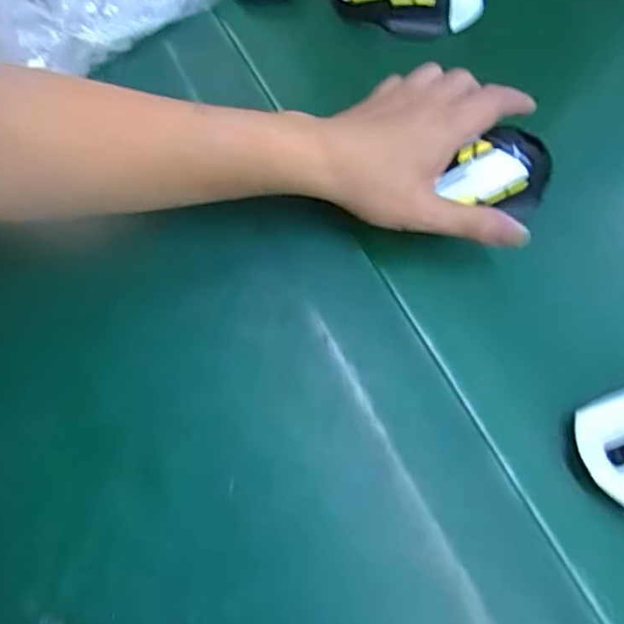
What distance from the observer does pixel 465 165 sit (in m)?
0.404

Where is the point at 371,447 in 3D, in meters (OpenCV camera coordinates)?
(0.031, 0.079, 0.357)

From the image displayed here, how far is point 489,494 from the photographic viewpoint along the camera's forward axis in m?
0.361

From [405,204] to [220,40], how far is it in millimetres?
226

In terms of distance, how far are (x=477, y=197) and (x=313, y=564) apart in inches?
9.69

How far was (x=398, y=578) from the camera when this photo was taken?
1.079ft

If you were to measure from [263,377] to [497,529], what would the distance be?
0.508 feet

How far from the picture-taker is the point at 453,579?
33.5 cm

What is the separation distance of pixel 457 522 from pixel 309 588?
0.091m

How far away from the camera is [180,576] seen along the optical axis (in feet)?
1.040

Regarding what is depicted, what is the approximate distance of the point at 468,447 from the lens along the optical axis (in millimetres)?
371

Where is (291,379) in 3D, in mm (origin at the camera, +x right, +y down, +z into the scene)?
(-16, 40, 361)

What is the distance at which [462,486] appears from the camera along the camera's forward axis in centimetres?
35.9

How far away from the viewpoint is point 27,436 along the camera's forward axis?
13.02 inches

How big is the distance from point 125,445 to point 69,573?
0.238 feet

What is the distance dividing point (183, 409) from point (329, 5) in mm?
356

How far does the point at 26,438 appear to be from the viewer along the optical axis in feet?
1.084

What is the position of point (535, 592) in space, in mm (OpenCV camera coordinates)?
(114, 147, 339)
